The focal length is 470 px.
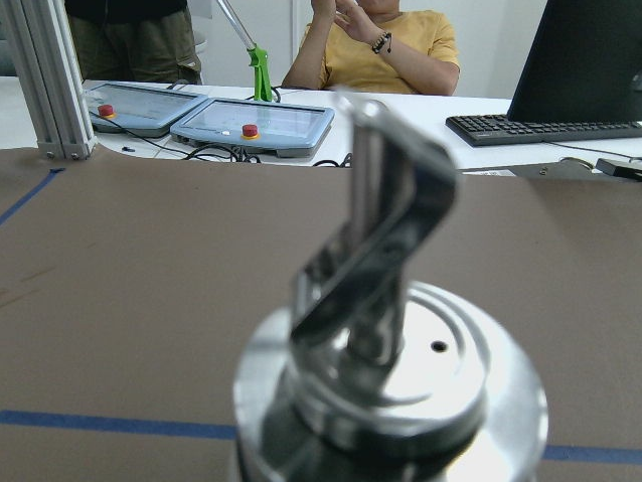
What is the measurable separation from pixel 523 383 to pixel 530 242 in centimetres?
33.4

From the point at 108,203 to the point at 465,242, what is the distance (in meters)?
0.40

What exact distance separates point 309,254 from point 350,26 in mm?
1011

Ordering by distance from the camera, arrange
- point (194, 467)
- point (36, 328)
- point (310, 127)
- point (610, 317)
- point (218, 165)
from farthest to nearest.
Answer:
point (310, 127)
point (218, 165)
point (610, 317)
point (36, 328)
point (194, 467)

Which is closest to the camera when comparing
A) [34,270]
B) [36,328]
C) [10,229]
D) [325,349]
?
[325,349]

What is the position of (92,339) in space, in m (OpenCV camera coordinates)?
(-0.178, 0.077, 0.362)

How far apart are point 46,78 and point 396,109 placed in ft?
2.62

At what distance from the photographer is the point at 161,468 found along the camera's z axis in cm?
28.0

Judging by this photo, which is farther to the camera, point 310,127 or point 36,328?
point 310,127

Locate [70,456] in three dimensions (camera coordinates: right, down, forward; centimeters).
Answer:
(-15.3, 13.2, 28.4)

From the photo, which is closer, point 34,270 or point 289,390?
point 289,390

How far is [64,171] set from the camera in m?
0.59

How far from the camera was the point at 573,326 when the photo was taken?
1.290 ft

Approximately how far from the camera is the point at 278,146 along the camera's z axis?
0.87 meters

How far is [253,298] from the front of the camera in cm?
40.9

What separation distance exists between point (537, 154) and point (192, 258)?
774 millimetres

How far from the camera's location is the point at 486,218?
1.753ft

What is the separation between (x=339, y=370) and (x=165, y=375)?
20.3cm

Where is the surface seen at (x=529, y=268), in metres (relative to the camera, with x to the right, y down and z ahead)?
(0.206, 0.027, 0.459)

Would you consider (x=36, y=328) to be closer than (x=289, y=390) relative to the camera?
No

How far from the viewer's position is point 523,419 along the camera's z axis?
187mm

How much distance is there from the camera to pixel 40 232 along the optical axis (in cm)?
48.1

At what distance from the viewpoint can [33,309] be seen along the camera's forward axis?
0.39 metres
